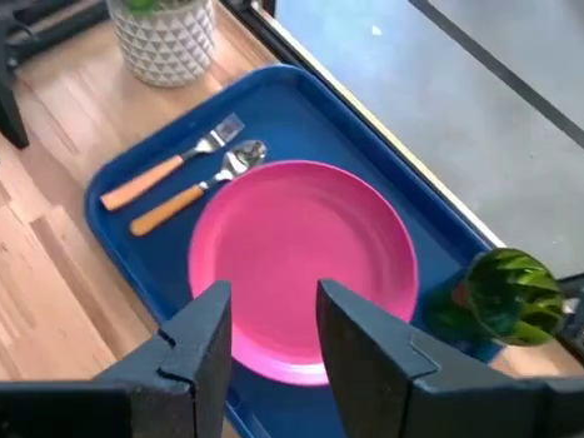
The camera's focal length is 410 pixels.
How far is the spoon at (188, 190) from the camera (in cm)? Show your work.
Real size ≈ 19.5 cm
Opposite edges: (131, 226), (264, 144)
Size in pixels = √((264 − 131)² + (226 − 144)²) = 156 px
Distance from the camera = focal length × real size ÷ size in pixels = 410 × 19.5 ÷ 156 = 51.2 cm
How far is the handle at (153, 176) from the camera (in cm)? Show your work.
Real size ≈ 11.1 cm
Opposite edges: (105, 205), (183, 160)
Size in pixels = √((183 − 105)² + (205 − 160)²) = 90 px
Distance from the camera = focal length × real size ÷ size in pixels = 410 × 11.1 ÷ 90 = 50.6 cm
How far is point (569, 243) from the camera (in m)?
1.45
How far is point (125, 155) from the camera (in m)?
0.50
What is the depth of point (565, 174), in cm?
154.7
